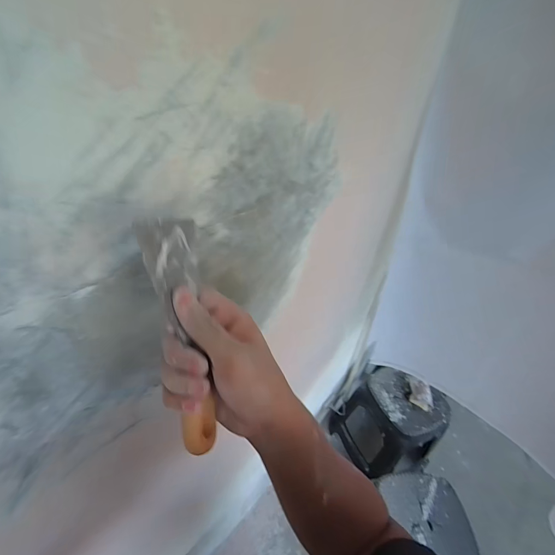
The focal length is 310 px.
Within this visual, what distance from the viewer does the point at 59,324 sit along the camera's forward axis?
0.225 meters

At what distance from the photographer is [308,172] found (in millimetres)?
371

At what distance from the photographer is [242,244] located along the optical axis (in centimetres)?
34.2

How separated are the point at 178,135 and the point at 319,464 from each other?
290mm

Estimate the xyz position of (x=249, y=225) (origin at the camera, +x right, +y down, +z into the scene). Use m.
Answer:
(-0.031, -0.057, 0.336)

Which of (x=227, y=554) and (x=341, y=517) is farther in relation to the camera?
(x=227, y=554)

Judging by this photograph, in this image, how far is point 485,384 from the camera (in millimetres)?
735

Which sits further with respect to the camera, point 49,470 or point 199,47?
point 49,470

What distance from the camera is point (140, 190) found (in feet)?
0.727

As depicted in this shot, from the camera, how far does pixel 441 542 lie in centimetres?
90.9

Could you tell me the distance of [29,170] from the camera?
16.8 centimetres

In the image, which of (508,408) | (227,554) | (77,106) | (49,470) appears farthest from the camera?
(227,554)

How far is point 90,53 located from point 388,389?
1.342 meters

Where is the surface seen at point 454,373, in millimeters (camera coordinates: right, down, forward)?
(466, 254, 808)

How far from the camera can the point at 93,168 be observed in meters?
0.193

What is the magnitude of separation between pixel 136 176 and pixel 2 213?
79mm

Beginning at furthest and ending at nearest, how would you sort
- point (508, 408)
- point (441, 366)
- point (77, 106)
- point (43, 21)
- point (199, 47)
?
point (441, 366)
point (508, 408)
point (199, 47)
point (77, 106)
point (43, 21)

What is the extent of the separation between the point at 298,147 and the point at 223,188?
107mm

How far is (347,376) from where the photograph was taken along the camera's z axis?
1320 millimetres

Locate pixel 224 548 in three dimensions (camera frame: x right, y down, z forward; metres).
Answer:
(-0.201, 1.021, 1.153)

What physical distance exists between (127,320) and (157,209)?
101 millimetres
